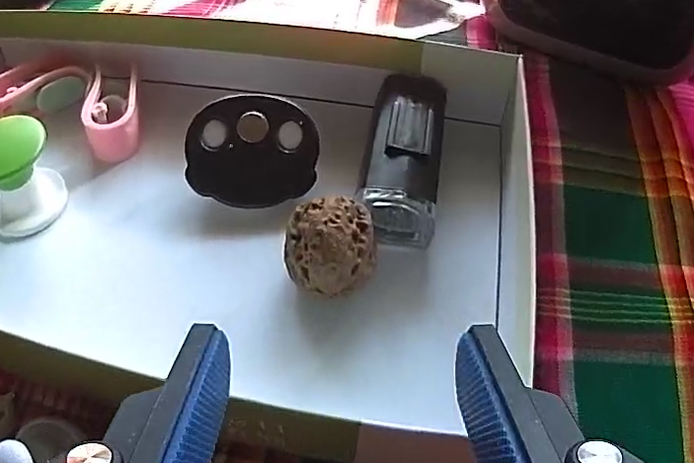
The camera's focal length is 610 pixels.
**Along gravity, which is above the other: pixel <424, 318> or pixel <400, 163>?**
pixel <400, 163>

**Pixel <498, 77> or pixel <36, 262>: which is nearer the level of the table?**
pixel <36, 262>

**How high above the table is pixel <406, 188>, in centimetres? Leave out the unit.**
2.3

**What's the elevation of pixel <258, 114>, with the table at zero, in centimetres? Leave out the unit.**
3.0

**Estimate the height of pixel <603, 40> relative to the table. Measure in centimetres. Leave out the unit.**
2.4

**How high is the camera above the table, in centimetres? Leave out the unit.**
16.1

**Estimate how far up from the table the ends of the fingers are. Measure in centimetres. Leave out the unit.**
4.2

